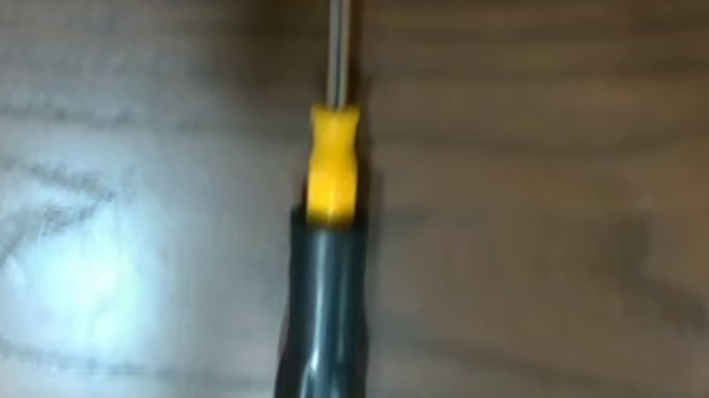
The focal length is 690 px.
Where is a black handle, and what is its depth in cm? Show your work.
Location: (322, 375)
Endpoints: (284, 347), (365, 347)
Apparent span = 365 - 284 = 81 px
True span ≈ 2.0 cm
Depth = focal length * true span / apparent span = 690 * 2.0 / 81 = 17.0 cm
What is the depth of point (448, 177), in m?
0.16
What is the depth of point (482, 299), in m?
0.18
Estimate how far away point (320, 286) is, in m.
0.15
